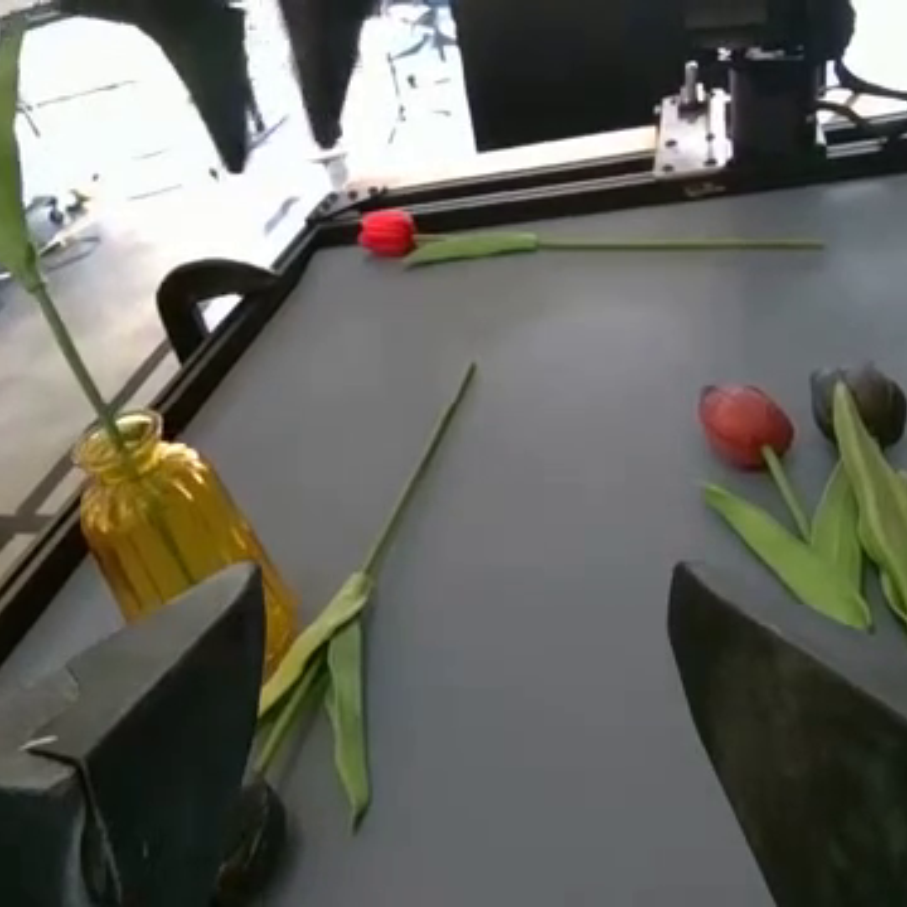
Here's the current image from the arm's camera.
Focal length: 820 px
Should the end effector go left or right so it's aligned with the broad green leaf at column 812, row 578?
Right!
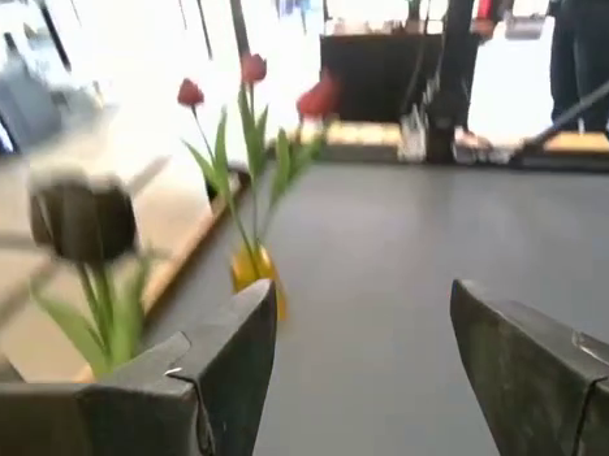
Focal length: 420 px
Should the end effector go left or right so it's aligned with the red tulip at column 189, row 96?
Left!
